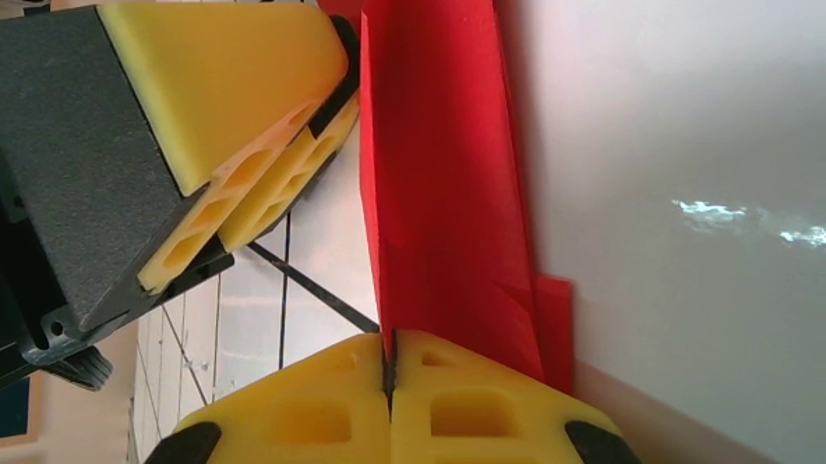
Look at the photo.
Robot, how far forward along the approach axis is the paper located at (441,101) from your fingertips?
1.2 in

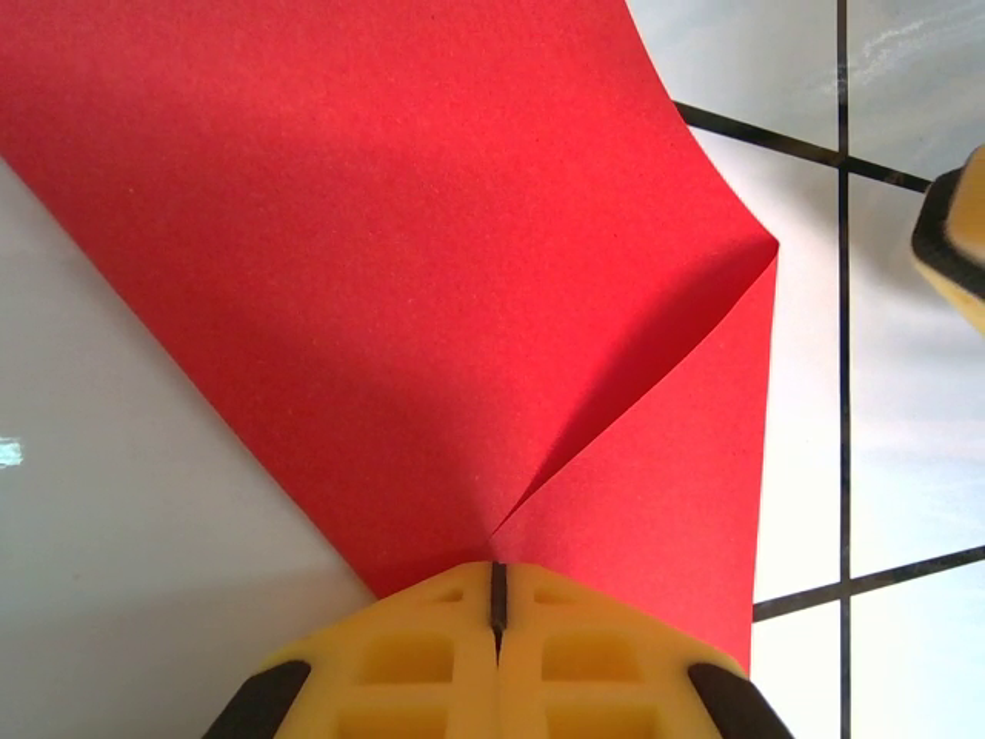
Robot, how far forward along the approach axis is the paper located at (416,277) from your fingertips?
0.7 in

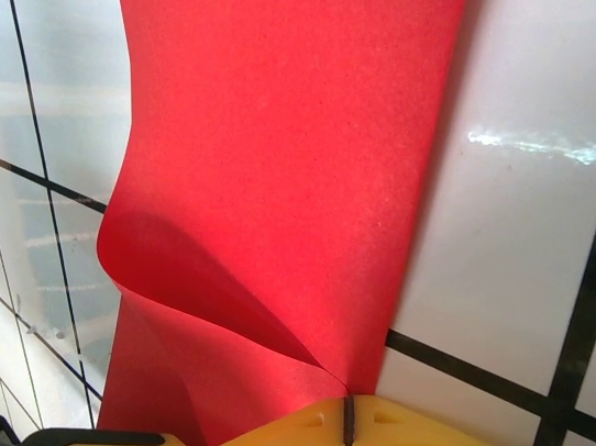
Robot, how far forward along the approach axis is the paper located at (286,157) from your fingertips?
0.7 in

